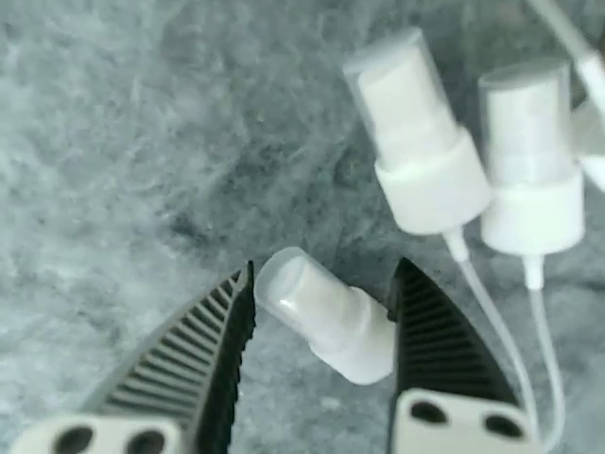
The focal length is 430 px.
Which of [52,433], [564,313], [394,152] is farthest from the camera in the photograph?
[564,313]

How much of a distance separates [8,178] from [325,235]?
3.49 inches

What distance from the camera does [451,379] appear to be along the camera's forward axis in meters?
0.09

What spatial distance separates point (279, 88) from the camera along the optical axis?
0.348 ft

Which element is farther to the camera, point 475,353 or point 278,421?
point 278,421

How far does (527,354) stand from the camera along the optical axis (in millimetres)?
149

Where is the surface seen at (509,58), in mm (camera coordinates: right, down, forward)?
(50, -42, 104)

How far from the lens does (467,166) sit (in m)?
0.10

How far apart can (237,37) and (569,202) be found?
0.09 metres

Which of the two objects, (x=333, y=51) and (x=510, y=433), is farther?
(x=333, y=51)

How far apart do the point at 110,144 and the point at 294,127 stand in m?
0.05

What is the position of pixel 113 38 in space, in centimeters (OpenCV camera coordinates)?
(-4.4, -4.5, 10.0)

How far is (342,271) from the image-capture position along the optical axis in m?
0.13

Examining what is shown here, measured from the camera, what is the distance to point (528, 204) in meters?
0.10

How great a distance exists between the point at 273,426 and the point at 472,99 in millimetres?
132

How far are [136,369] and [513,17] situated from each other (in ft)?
0.38

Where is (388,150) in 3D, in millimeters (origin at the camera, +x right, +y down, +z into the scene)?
(20, -19, 99)

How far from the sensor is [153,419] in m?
0.08

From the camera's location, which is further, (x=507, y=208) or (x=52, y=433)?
(x=507, y=208)

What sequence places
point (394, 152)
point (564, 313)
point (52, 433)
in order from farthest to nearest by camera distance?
point (564, 313), point (394, 152), point (52, 433)

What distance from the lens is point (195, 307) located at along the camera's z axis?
107 mm

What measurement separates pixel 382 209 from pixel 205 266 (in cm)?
5.6

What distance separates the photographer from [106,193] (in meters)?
0.12
